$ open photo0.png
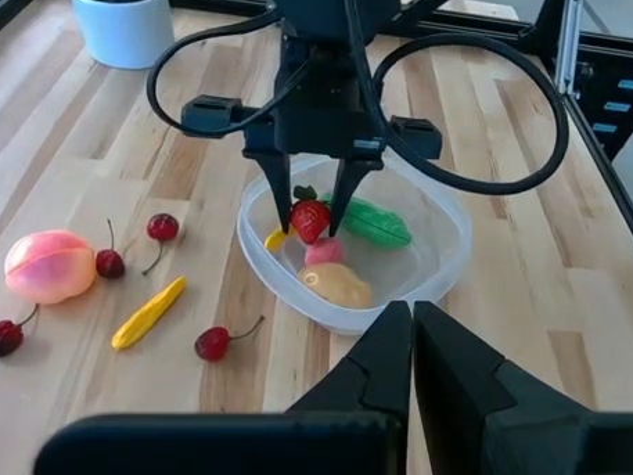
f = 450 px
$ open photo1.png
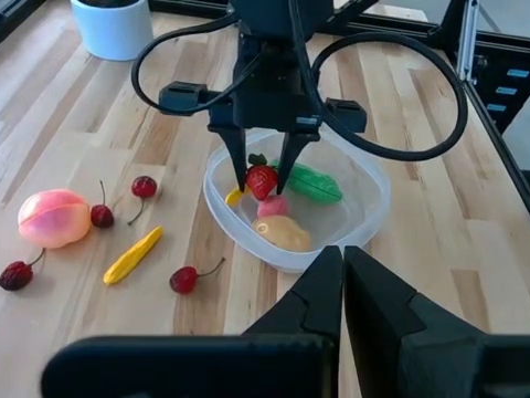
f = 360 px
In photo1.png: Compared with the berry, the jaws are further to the right in the image.
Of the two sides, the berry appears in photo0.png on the left.
